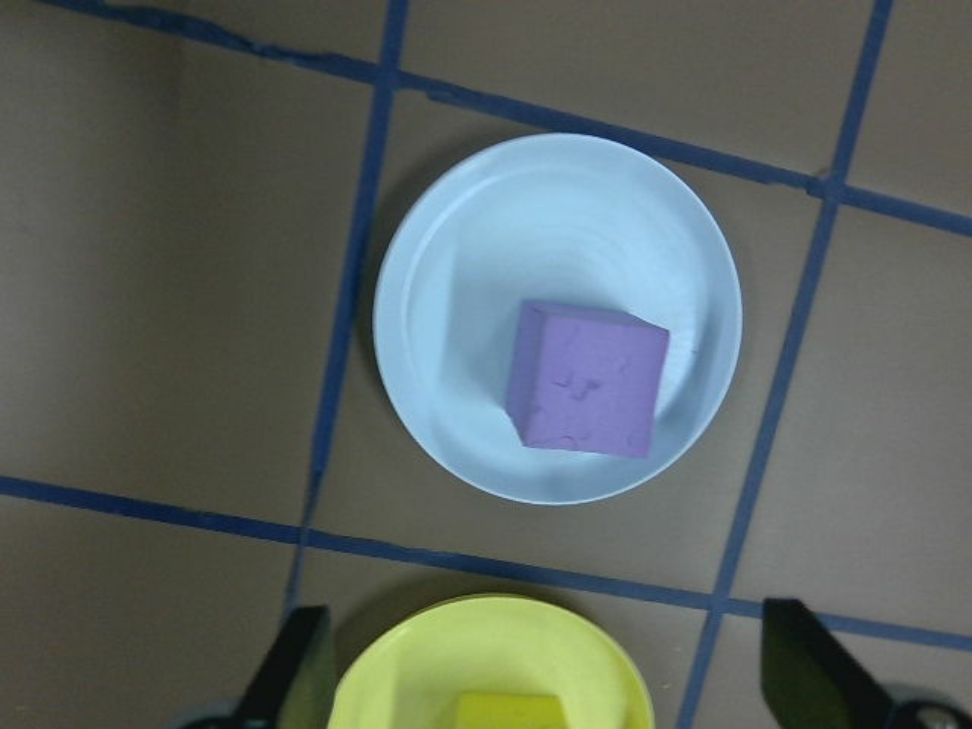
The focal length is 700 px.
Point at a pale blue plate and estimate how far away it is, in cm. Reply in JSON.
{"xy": [442, 257], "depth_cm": 35.4}
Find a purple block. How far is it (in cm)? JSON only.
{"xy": [585, 380], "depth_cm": 31.1}
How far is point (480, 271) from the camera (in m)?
0.359
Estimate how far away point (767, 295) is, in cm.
37.8
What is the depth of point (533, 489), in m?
0.376
